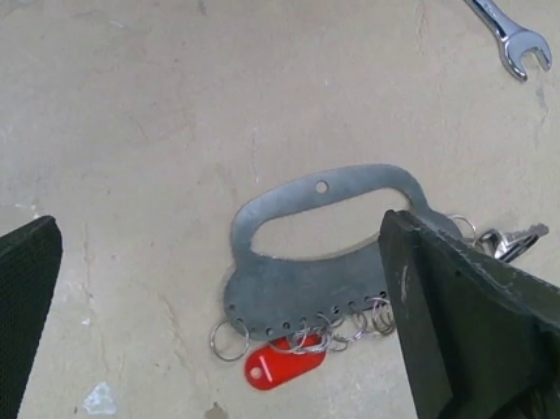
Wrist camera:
| forward gap from fingertips along the approach axis to the wrench near (520,42) | 217 millimetres |
| the red key offset from gripper (L/R) | 15 millimetres to the right |
| L/R offset from the jaws to the wrench near (520,42) | 188 millimetres to the right |
